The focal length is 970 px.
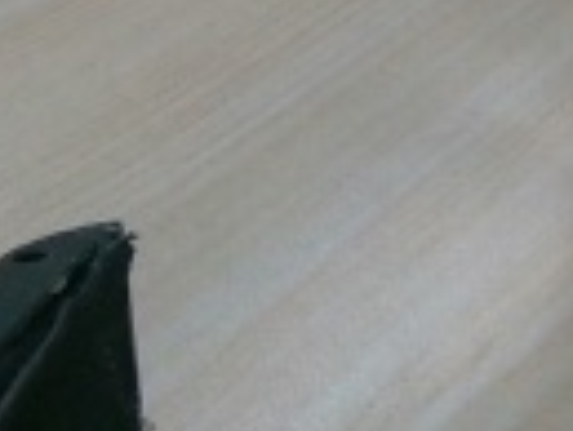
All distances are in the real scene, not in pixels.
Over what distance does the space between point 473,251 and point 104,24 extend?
0.083m

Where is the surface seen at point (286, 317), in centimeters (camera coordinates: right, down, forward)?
(0.0, 1.6, 14.9)

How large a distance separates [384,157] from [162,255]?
0.134 ft

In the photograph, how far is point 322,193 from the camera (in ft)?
0.534

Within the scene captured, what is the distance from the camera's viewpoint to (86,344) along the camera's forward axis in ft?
0.281

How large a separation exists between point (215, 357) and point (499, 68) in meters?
0.077

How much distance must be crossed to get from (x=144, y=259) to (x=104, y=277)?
6.7 centimetres

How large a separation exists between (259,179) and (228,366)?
35 millimetres

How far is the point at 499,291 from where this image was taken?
0.493 feet

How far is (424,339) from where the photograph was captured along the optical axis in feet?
0.479

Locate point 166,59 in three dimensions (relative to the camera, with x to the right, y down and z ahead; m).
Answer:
(-0.021, -0.029, 0.181)

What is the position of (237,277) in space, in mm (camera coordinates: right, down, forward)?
(-7, 10, 154)

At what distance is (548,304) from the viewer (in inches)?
5.84

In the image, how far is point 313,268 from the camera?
0.154 m

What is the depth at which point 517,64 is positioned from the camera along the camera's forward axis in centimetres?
17.9

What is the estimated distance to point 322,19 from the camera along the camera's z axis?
0.613 feet

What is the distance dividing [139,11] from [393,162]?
0.060 m

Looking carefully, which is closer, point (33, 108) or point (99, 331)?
point (99, 331)

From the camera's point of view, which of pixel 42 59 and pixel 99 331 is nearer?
pixel 99 331

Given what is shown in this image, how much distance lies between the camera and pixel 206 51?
18.3cm
